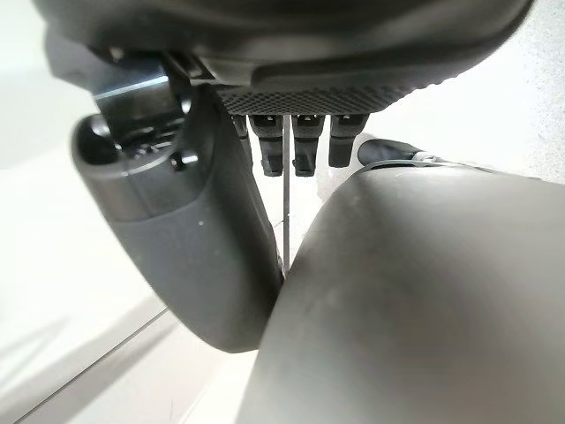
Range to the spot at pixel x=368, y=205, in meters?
I'd estimate 0.111 meters.
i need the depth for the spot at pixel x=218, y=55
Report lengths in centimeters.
Estimated at 5.1 centimeters.
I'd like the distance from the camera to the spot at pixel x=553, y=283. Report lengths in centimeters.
Maybe 6.2 centimeters.
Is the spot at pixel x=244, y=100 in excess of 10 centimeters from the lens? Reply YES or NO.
NO.
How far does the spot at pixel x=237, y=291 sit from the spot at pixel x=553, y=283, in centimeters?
Roughly 7.6 centimeters in a straight line.
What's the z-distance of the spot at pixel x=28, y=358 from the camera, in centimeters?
Roughly 17.3 centimeters.
